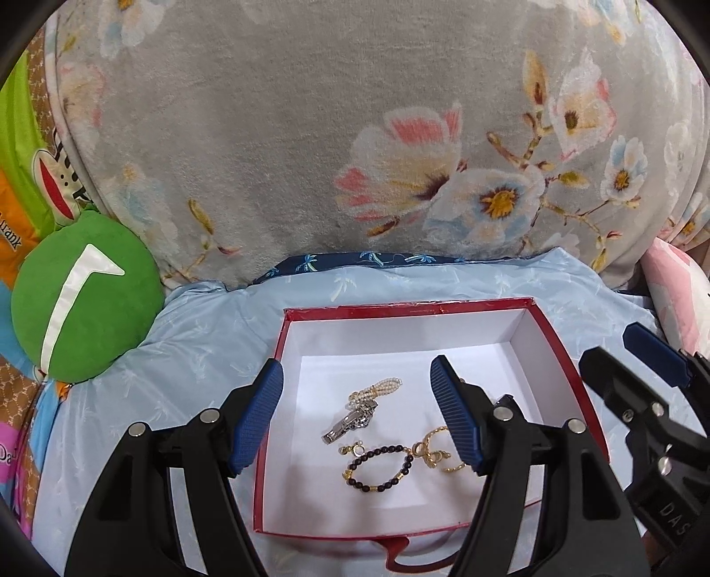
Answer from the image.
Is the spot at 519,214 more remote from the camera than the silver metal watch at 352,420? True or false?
true
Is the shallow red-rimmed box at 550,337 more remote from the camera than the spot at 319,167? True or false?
false
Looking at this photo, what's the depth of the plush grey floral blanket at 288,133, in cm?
29.6 centimeters
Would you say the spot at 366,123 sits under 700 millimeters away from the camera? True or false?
true
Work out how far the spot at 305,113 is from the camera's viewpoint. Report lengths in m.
0.277 meters
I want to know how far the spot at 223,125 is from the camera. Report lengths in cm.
27.5 centimeters
